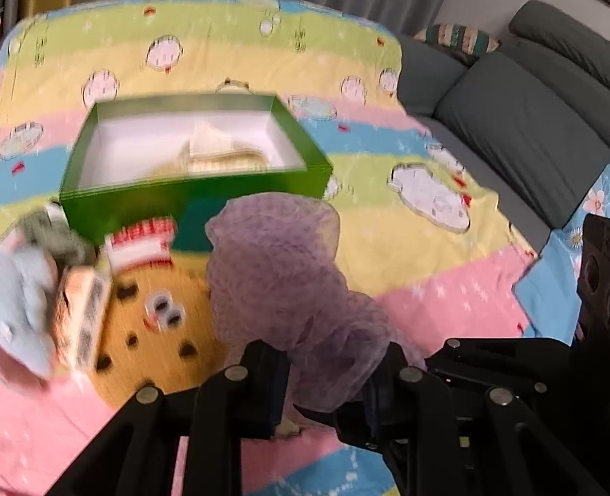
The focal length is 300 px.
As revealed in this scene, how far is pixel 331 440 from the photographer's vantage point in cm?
18.8

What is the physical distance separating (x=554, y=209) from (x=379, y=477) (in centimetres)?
77.6

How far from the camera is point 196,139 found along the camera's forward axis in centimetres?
35.4

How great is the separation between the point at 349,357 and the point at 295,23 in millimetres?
708

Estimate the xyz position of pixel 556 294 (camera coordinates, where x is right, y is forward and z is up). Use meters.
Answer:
(0.430, 0.373, -0.085)

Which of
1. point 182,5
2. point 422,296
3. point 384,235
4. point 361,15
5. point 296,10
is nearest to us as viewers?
point 422,296

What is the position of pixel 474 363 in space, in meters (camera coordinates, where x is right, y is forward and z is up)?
(0.085, 0.126, -0.060)

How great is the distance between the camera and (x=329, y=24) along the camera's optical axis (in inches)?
22.22

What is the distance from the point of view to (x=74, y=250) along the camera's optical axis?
195 mm

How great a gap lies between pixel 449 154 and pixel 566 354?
0.63m

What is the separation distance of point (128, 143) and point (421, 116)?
832 millimetres

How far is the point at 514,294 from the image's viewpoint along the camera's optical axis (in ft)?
1.14

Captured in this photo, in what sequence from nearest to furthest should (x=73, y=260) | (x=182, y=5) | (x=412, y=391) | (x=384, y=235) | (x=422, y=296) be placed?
1. (x=412, y=391)
2. (x=73, y=260)
3. (x=422, y=296)
4. (x=384, y=235)
5. (x=182, y=5)

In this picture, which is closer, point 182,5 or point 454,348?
point 454,348

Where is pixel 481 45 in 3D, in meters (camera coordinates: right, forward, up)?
(0.651, 0.786, 0.770)

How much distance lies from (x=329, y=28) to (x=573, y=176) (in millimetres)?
745

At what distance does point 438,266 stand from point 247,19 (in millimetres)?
601

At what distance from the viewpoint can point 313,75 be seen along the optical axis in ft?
1.97

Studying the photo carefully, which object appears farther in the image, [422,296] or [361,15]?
[361,15]

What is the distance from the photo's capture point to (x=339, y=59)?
0.60 m

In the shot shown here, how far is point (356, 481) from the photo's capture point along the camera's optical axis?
0.551 ft

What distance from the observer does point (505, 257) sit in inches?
15.94

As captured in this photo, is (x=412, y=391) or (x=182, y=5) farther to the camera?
(x=182, y=5)
